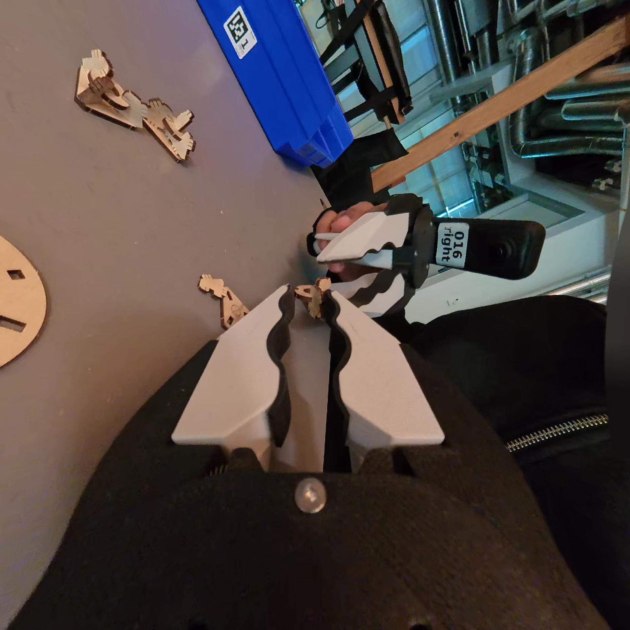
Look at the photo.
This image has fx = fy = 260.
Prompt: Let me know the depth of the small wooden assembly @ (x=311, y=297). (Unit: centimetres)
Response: 14.4 cm

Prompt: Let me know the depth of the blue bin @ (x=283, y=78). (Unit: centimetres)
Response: 33.5 cm

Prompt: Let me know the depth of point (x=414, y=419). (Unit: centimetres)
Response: 6.8 cm

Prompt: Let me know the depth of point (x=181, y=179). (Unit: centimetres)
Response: 17.2 cm

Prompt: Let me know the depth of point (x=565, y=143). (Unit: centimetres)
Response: 272.4 cm

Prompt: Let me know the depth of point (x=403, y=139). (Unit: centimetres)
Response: 492.2 cm

